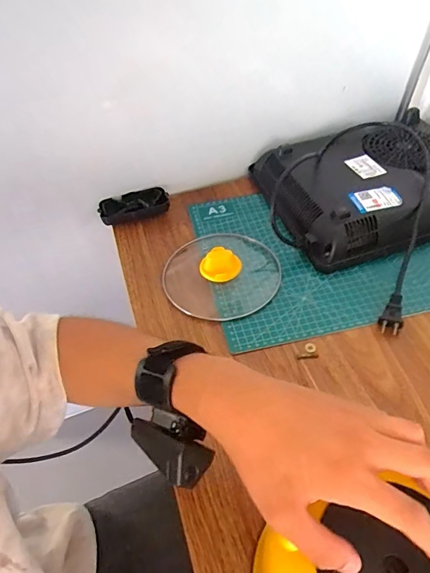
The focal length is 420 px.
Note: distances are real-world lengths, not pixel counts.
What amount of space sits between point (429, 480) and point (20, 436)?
1.019 feet

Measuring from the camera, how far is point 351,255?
1.901 feet

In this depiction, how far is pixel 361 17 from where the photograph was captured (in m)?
0.596

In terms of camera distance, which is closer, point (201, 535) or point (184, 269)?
point (201, 535)

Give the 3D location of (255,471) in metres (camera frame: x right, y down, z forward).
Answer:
(0.025, 0.113, 0.255)

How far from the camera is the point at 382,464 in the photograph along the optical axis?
0.820 feet

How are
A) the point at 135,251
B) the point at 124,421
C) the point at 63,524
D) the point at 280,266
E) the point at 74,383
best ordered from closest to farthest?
the point at 74,383 < the point at 63,524 < the point at 280,266 < the point at 135,251 < the point at 124,421

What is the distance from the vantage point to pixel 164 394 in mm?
291

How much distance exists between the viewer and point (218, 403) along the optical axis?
0.886 ft

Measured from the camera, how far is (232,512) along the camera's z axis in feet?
1.258

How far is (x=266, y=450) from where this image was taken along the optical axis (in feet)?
0.832

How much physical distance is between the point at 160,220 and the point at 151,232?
0.091ft

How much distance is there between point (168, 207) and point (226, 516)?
46.0 centimetres

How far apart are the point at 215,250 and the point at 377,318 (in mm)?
224

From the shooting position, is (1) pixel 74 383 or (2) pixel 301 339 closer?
(1) pixel 74 383

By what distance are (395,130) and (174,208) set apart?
1.256 feet

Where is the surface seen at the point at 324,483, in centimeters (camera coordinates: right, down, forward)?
(6.3, 11.4, 24.1)

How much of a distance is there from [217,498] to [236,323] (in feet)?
0.671

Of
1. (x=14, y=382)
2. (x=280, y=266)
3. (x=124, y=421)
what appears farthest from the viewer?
(x=124, y=421)

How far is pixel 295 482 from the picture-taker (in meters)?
0.245

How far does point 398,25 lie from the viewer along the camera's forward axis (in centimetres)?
63.0

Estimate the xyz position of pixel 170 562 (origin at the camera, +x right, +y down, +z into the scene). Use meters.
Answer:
(-0.054, 0.337, 0.510)
